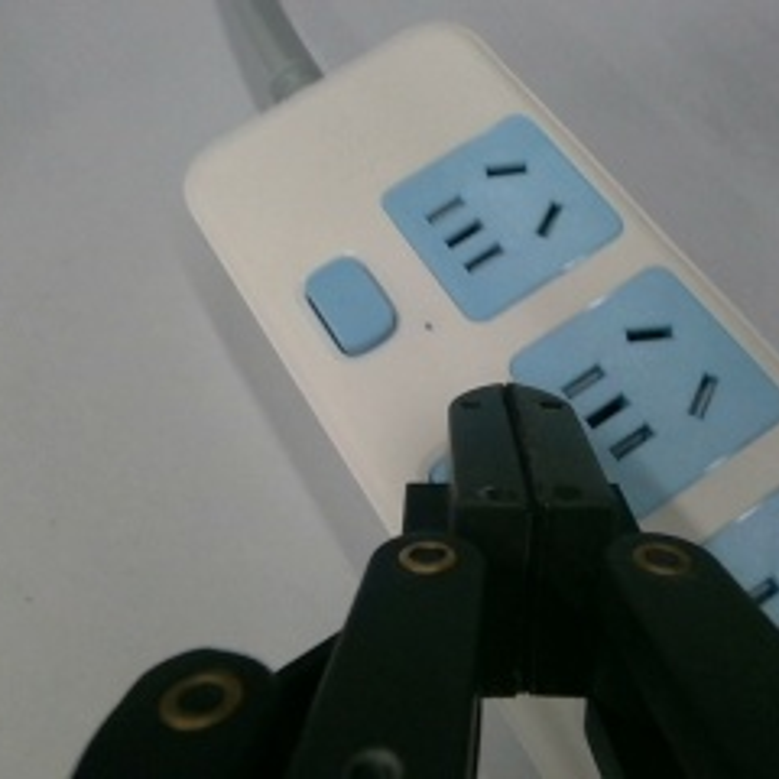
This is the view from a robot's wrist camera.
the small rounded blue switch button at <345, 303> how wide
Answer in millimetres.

~12 mm

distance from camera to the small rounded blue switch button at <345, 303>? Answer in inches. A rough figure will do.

~5 in

